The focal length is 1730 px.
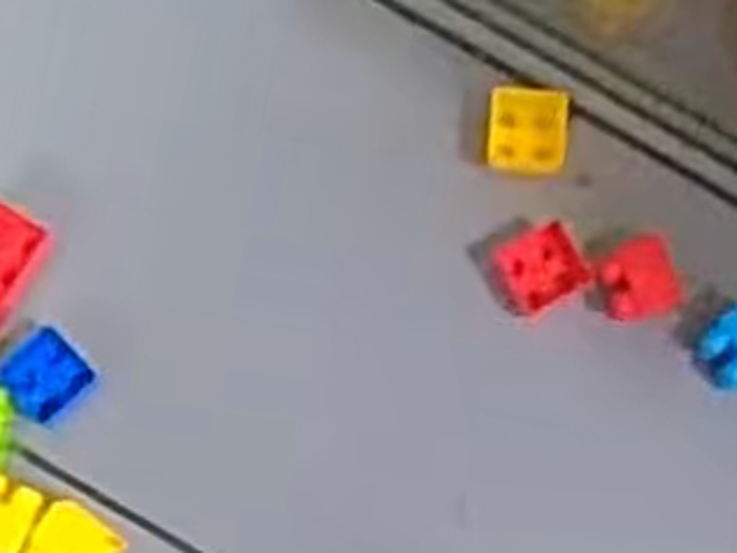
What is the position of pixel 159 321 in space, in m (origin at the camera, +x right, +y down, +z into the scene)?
(-0.056, 0.012, 0.463)

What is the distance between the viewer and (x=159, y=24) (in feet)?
1.58

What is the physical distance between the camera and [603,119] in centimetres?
48.5

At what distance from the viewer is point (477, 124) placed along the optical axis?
47.7 cm

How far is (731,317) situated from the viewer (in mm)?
456

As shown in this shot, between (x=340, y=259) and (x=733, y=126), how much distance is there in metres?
0.12

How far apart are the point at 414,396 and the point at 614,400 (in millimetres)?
55

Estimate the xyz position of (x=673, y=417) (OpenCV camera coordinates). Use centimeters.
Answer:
(8.3, 3.8, 46.5)

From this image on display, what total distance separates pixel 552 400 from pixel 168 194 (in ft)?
0.39

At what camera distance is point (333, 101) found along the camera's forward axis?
476 millimetres

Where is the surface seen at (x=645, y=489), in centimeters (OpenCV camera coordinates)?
(7.5, 5.8, 46.4)

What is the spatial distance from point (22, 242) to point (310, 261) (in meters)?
0.08

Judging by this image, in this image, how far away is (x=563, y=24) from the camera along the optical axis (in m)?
0.48

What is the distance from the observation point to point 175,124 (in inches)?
18.64

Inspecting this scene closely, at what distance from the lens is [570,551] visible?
1.514 ft

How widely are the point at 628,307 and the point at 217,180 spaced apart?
116 millimetres

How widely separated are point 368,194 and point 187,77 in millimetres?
58

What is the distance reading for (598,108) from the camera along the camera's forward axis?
1.591 feet
